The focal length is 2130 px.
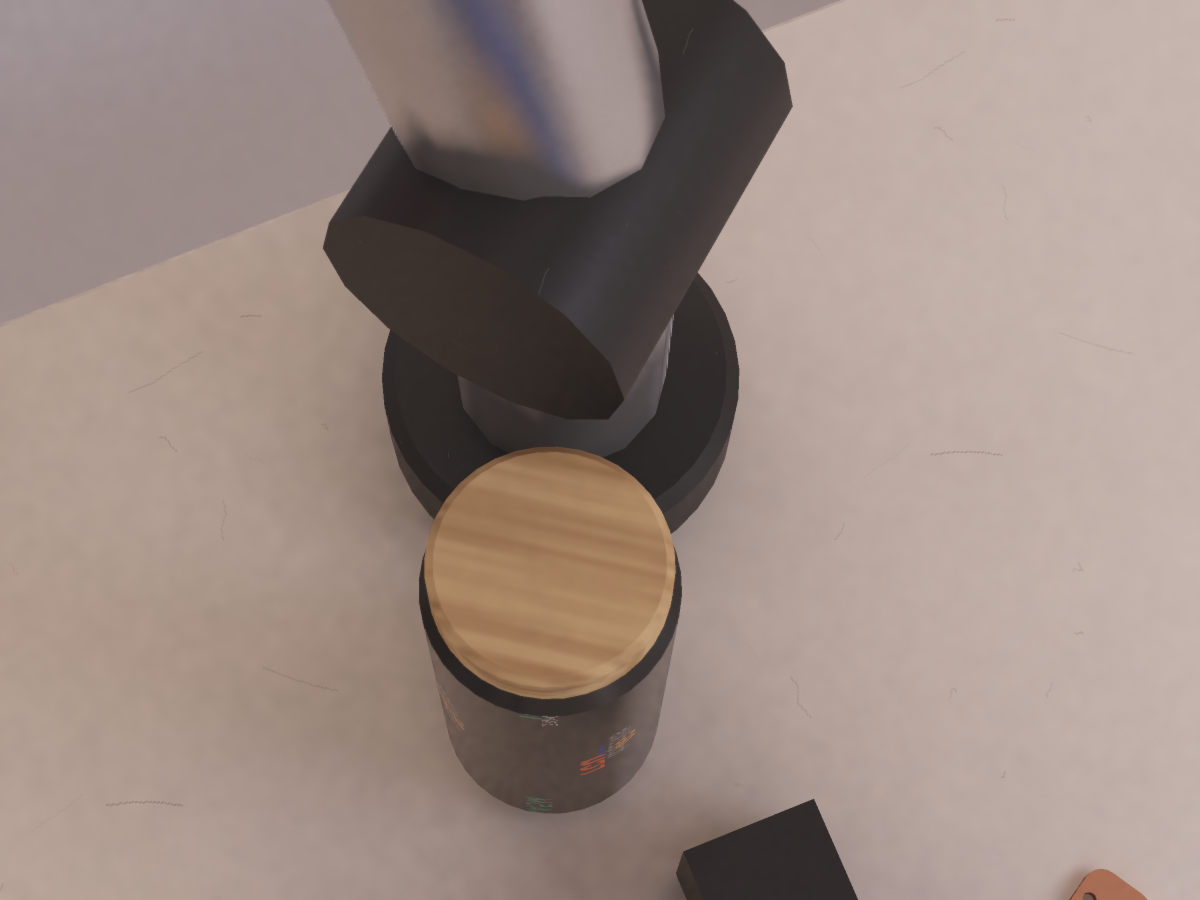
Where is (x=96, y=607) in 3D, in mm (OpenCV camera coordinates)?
(-147, 46, 621)

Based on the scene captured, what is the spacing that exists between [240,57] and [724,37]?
15.83 inches

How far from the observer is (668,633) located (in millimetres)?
488

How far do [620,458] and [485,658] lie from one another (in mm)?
147

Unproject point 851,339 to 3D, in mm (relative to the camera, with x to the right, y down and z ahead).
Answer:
(77, -34, 654)

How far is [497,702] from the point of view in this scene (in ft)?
1.582

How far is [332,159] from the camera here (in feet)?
3.084

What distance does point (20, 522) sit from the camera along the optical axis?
2.067 ft

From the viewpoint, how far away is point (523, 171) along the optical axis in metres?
0.446

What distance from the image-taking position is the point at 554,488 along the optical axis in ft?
1.573

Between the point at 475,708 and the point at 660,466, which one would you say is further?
the point at 660,466

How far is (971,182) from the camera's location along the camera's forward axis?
674mm

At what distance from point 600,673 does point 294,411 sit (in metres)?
0.208

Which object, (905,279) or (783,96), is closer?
(783,96)

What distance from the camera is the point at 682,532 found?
63.2cm

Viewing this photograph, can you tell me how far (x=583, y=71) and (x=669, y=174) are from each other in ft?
0.155

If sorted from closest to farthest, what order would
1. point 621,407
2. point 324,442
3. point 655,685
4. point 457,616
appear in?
1. point 457,616
2. point 655,685
3. point 621,407
4. point 324,442
